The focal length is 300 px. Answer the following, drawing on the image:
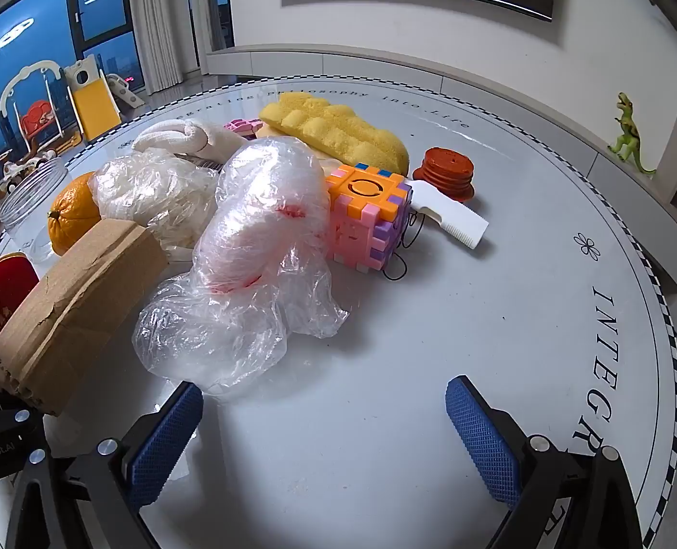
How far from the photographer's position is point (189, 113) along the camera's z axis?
0.336 metres

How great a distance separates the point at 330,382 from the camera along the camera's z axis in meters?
0.110

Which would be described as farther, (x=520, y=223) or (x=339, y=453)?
(x=520, y=223)

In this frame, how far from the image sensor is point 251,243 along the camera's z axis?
9.7 centimetres

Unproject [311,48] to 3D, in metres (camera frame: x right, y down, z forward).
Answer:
(-0.123, -1.214, 1.234)

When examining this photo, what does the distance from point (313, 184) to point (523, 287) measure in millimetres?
128

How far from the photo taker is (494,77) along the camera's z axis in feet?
3.121

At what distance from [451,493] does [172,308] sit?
0.127 meters

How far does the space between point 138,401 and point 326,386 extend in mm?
83

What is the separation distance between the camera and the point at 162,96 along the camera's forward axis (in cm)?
214.6

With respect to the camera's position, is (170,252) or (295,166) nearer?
(295,166)

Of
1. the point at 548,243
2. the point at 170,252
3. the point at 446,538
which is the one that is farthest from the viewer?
the point at 548,243

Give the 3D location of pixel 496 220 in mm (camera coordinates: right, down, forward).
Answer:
(111, -40, 186)

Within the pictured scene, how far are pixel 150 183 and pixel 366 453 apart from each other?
0.507 ft

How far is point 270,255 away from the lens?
0.102 meters

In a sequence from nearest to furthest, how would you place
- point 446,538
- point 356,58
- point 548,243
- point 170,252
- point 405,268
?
1. point 446,538
2. point 170,252
3. point 405,268
4. point 548,243
5. point 356,58

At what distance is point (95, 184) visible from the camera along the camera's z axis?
0.130 m

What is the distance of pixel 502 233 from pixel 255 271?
161 mm

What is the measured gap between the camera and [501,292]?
144mm

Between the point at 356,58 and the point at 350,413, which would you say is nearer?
the point at 350,413

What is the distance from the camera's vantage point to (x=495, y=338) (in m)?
0.125

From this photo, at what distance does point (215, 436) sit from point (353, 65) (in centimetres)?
147.8

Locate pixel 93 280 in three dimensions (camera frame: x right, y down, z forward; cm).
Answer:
(-9.6, 0.0, 8.8)
